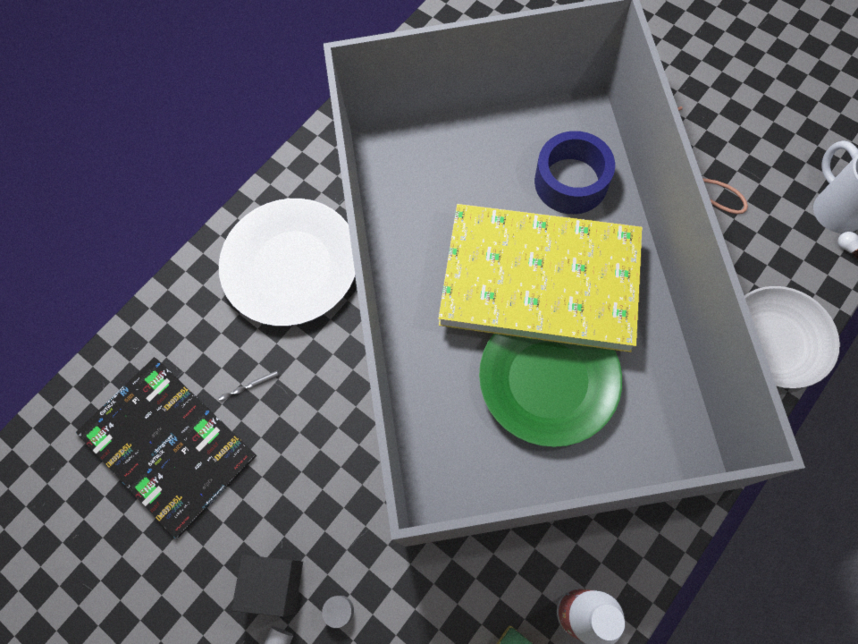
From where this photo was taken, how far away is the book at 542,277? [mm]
~861 millimetres
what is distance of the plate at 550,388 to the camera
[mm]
~854 millimetres
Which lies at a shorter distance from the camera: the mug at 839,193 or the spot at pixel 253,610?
the spot at pixel 253,610
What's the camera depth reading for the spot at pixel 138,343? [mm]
~907 millimetres
